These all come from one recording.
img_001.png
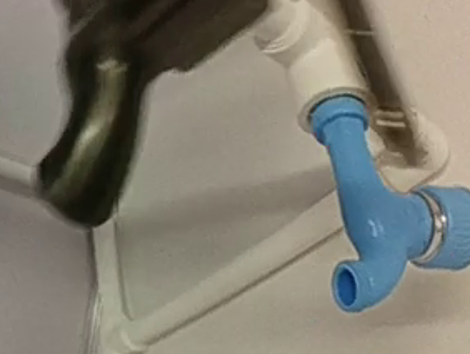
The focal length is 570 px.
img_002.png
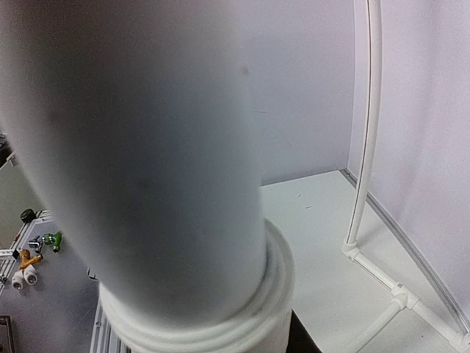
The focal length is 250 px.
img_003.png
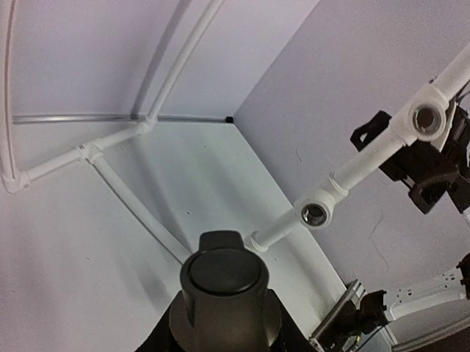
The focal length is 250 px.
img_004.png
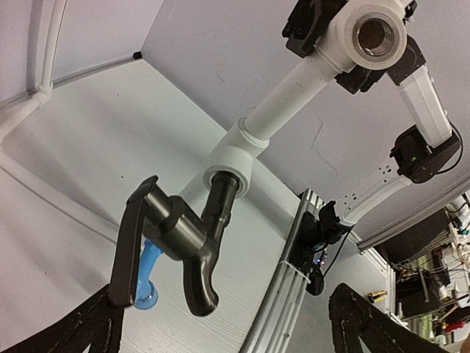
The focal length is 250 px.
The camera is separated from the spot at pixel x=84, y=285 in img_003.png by 13.0 inches.
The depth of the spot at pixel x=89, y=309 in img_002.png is 19.8 inches.
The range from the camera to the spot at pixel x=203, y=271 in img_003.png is 2.5 inches.
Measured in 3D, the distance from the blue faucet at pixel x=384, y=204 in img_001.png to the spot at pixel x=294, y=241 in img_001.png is 9.1 inches.
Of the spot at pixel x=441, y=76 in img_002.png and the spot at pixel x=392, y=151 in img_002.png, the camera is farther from the spot at pixel x=392, y=151 in img_002.png.
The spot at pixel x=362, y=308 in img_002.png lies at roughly 17.4 inches from the camera.
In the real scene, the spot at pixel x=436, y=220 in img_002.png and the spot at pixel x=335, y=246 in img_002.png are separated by 10.9 inches, point to point.
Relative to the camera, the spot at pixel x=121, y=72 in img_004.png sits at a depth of 25.9 inches.
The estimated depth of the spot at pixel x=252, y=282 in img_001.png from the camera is 18.5 inches.
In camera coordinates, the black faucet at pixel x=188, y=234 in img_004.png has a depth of 5.3 inches.
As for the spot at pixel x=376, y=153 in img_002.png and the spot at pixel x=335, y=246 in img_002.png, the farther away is the spot at pixel x=376, y=153 in img_002.png.
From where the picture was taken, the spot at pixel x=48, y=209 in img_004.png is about 14.1 inches away.
